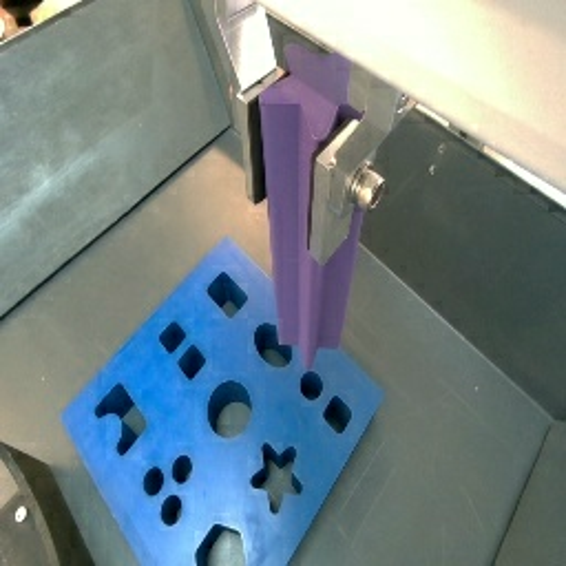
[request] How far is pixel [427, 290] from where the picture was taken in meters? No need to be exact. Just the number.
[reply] 0.42
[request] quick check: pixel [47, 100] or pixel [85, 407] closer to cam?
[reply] pixel [85, 407]
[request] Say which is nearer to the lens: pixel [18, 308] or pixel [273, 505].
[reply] pixel [273, 505]
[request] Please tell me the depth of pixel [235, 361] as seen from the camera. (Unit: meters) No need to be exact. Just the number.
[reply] 0.35
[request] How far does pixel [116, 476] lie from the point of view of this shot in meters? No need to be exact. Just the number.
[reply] 0.31
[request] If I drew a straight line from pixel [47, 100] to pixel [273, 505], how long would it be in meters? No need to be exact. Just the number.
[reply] 0.46
